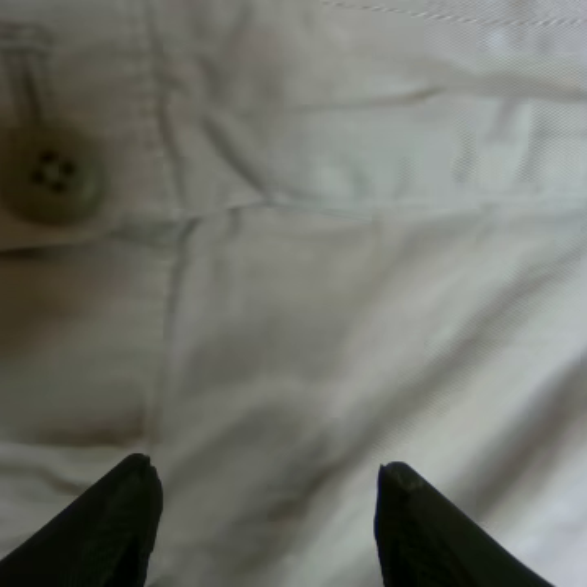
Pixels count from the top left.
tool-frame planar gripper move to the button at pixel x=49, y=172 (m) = 0.045 to the left / 0.047 up
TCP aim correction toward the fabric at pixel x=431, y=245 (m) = 0.042 to the right / 0.024 up
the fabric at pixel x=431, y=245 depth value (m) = 0.135
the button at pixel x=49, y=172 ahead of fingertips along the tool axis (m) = 0.040
